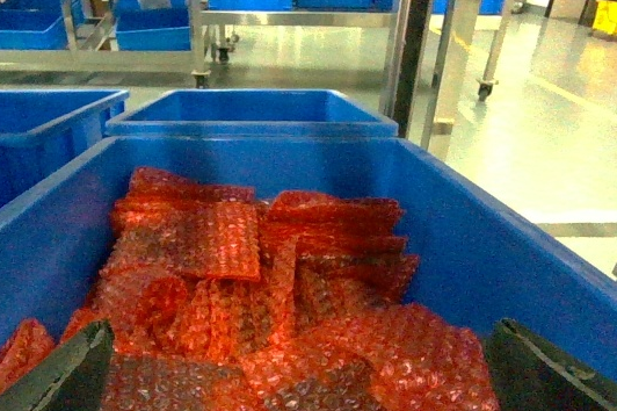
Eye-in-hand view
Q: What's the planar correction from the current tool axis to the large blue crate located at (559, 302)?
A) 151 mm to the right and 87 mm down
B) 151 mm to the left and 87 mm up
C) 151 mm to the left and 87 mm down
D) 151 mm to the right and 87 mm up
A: A
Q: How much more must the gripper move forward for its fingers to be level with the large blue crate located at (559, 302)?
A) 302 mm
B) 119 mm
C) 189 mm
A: B
